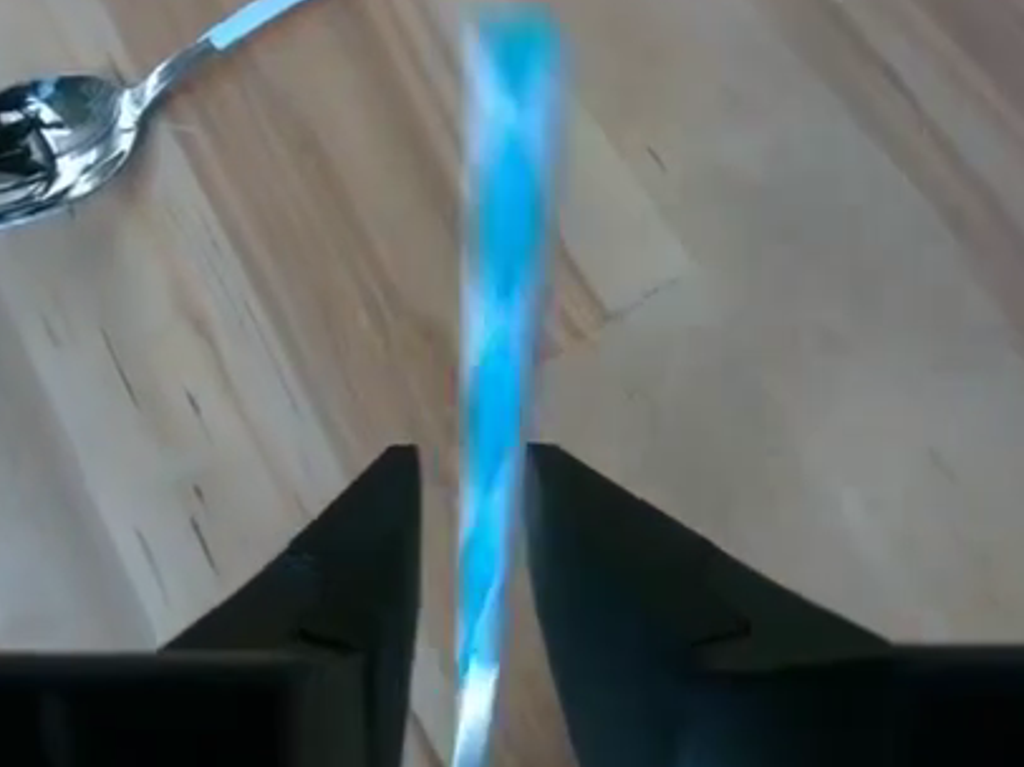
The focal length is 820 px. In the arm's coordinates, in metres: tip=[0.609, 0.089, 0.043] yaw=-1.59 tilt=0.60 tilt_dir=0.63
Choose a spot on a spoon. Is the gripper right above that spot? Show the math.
Spoon: at (26, 150)
Where the gripper would land: (547, 472)
Error right in the picture ≈ -0.106 m
Error up in the picture ≈ 0.068 m
Picture right, in the arm's axes = (cos(yaw), sin(yaw)) = (cos(-1.59), sin(-1.59)) = (-0.019, -1.000)
Picture up, in the arm's axes = (-sin(yaw), cos(yaw)) = (1.000, -0.019)
Move = error right × picture right + error up × picture up = -0.106 × (-0.019, -1.000) + 0.068 × (1.000, -0.019) = (0.070, 0.105) m
Target = tip + move = (0.609, 0.089) + (0.070, 0.105) = (0.679, 0.194) m
Distance to move = √(0.070² + 0.105²) = 0.126 m
Lined up (within 0.02 m)? 0.126 ≥ 0.02, so no
